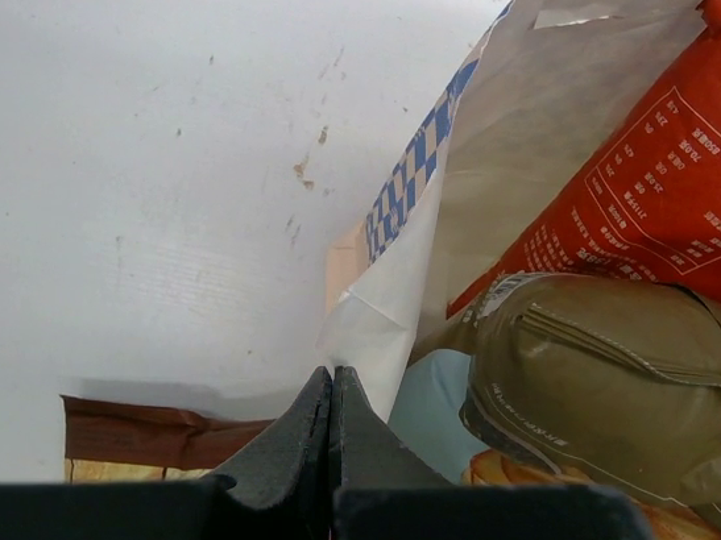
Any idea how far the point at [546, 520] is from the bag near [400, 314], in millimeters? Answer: ~116 millimeters
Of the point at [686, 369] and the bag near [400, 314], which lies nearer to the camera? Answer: The bag near [400, 314]
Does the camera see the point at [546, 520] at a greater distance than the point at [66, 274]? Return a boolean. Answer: False
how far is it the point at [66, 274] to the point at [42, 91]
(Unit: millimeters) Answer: ~135 millimeters
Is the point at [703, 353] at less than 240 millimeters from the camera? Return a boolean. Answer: True
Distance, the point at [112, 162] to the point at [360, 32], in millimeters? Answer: ~214 millimeters
